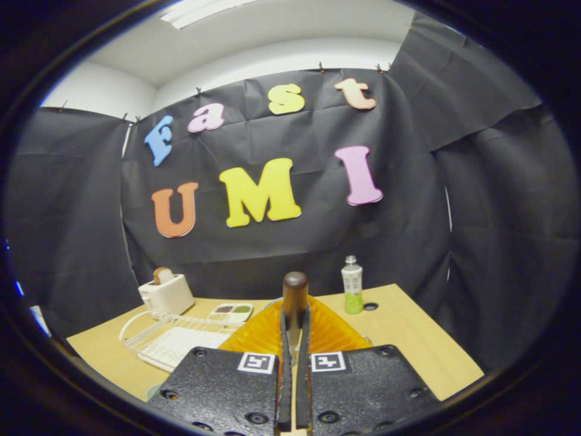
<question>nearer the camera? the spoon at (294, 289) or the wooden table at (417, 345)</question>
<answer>the spoon</answer>
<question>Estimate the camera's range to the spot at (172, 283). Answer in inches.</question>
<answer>24 in</answer>
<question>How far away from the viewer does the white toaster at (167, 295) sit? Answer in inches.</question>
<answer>22 in</answer>
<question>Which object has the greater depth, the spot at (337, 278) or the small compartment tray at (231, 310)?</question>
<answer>the spot at (337, 278)</answer>
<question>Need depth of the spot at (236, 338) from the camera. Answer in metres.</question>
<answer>0.08 m</answer>
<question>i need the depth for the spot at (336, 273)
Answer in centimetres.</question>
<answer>84 cm</answer>
